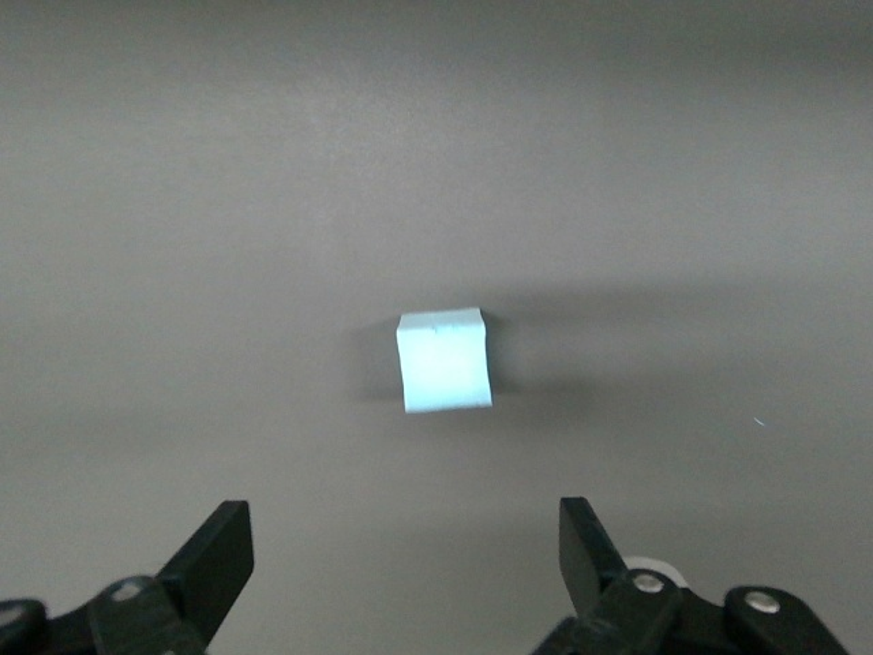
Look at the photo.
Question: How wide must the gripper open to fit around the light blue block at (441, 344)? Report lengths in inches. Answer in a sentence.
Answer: I'd say 2.3 in.

